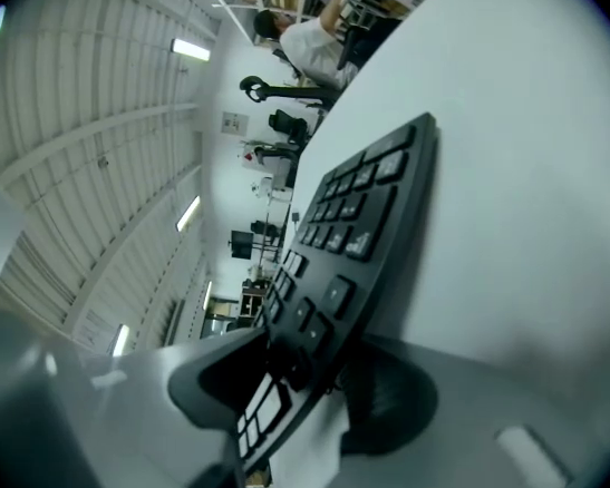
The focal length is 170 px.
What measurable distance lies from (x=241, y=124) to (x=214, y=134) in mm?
689

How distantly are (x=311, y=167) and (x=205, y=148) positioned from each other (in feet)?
14.544

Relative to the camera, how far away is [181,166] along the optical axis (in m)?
3.061

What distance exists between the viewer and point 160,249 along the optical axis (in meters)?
2.858

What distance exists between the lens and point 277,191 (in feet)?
14.084

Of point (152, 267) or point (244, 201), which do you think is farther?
point (244, 201)

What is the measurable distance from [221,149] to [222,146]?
93 mm

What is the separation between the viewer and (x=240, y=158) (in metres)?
3.619

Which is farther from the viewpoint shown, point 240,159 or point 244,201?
point 244,201

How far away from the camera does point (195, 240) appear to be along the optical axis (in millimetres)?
4655

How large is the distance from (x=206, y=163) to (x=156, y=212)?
1.828m

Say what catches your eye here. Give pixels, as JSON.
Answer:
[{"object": "keyboard", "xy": [370, 218]}]

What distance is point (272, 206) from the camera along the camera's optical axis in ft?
15.225

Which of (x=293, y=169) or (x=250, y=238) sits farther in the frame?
(x=250, y=238)

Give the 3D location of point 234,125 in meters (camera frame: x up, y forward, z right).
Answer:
(2.590, 3.063, -1.499)

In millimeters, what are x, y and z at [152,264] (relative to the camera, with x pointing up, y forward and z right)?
(-380, 2609, -3026)

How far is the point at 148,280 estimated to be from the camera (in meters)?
2.507

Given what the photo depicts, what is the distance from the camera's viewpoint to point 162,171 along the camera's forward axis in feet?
7.946
